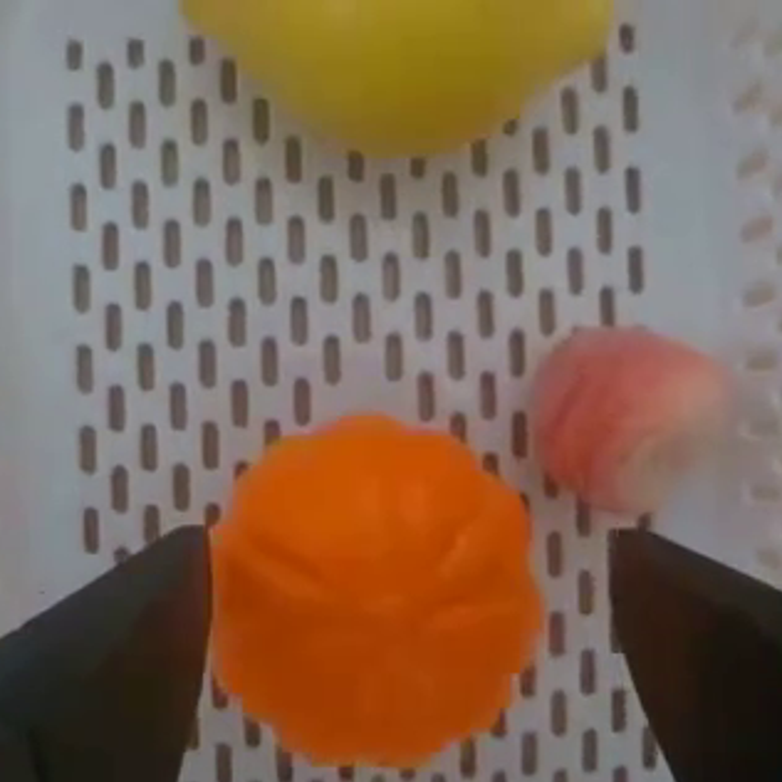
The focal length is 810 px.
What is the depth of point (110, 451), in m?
0.15
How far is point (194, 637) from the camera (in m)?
0.10
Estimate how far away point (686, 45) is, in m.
0.14
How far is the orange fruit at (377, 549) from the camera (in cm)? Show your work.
True size ≈ 5.0 cm
Edge pixels: (373, 760), (381, 416)
Apparent size = √((381 - 373)² + (760 - 416)²) = 344 px
Distance from the camera = focal length · true size / apparent size = 810 · 5.0 / 344 = 11.8 cm
